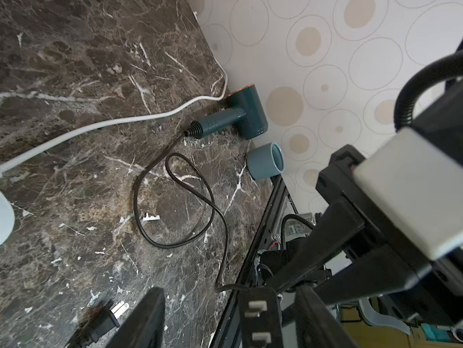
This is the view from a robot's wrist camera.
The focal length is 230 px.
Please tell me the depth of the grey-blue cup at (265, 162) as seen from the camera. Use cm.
About 54.7 centimeters
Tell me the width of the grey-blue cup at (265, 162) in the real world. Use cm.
About 9.7 centimeters
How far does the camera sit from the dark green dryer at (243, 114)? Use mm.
About 533 millimeters
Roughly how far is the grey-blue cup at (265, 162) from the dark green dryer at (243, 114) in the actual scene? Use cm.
About 11.8 centimeters
